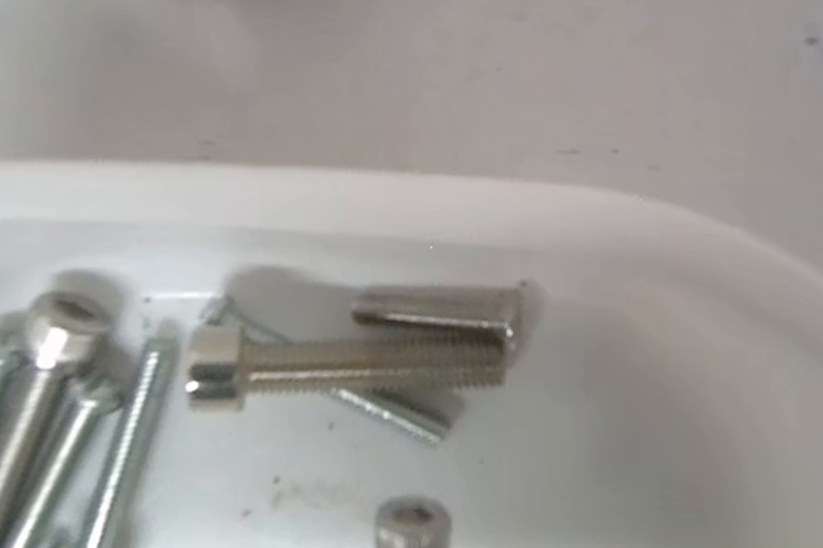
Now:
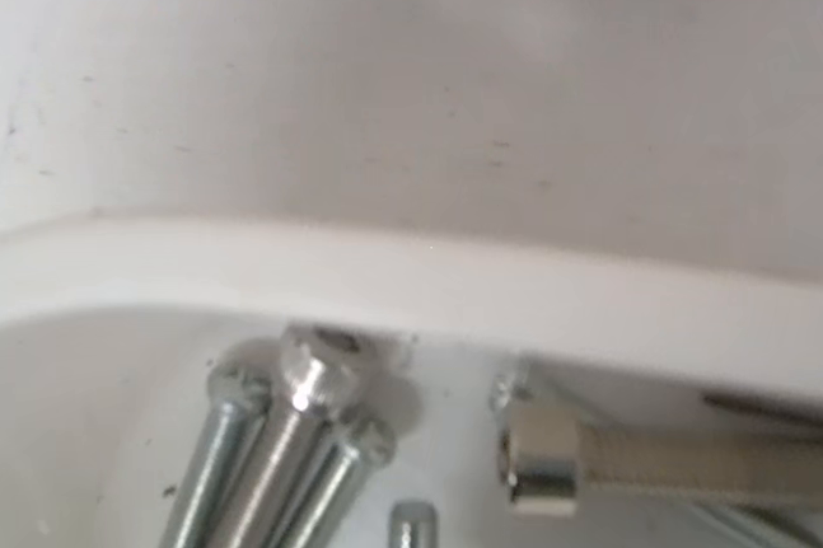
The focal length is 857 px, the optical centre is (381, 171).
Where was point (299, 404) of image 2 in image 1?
[45, 364]
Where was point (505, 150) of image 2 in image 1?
[208, 144]
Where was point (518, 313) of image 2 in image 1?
[41, 195]
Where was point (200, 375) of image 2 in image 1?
out of view
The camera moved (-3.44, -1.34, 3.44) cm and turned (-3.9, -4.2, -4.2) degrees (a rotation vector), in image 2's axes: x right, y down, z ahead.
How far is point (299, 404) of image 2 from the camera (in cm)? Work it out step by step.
Same point in image 1: (45, 364)
Lens distortion: small, but non-square pixels can throw off triangulation
Estimated depth ≈ 11.2 cm
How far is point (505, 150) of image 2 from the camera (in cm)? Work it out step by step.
Same point in image 1: (208, 144)
Lens distortion: small
Corrected for the turn = (208, 144) rotated by (3.9, 4.2, 4.2) degrees = (276, 76)
Shift in x = 276 − 505 = -229 px
Pixels from centre = 276 − 381 = -105 px
Depth = (focal length × move right − pixels from centre × move ahead) / shift = (857 × (-3.44) − (-105) × 3.44) / (-229) = (-2948.08 − (-361.2)) / (-229) = -2586.88 / (-229) = 11.3 cm
